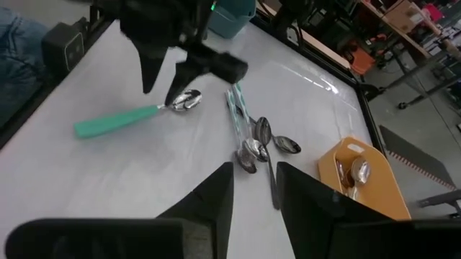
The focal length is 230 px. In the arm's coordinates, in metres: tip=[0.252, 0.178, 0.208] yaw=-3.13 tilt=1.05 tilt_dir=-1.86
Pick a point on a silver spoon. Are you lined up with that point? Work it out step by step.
Silver spoon: pixel (91, 128)
Where the gripper would land if lowered vertically: (151, 243)
Error right in the picture ≈ -0.101 m
Error up in the picture ≈ 0.117 m
Picture right, in the arm's axes = (cos(yaw), sin(yaw)) = (cos(-3.13), sin(-3.13)) = (-1.000, -0.012)
Picture up, in the arm's axes = (-sin(yaw), cos(yaw)) = (0.012, -1.000)
Move = error right · picture right + error up · picture up = -0.101 · (-1.000, -0.012) + 0.117 · (0.012, -1.000) = (0.102, -0.116) m
New position = tip + move = (0.252, 0.178) + (0.102, -0.116) = (0.354, 0.062) m
Distance to move = √(0.102² + (-0.116)²) = 0.154 m
Lined up (within 0.02 m)? 0.154 ≥ 0.02, so no
